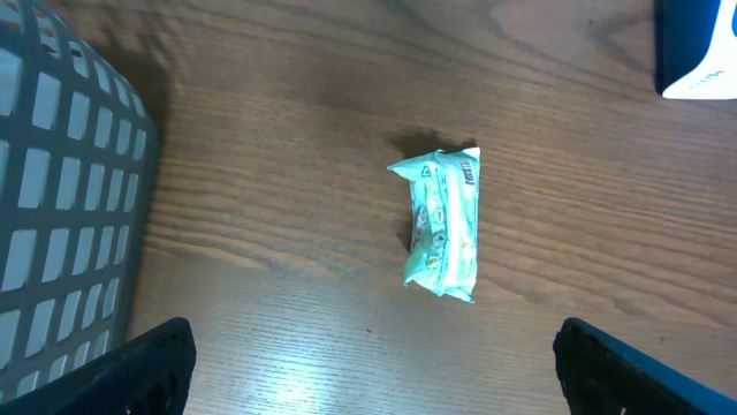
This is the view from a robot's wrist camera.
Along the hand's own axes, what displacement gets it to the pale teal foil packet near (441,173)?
right by 5.4 cm, down by 2.9 cm, forward by 19.6 cm
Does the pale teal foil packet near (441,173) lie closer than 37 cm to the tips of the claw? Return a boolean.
true
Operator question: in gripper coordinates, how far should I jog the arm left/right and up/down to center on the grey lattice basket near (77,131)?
left by 14.9 cm, up by 2.4 cm
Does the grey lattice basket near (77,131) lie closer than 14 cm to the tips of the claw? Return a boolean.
false
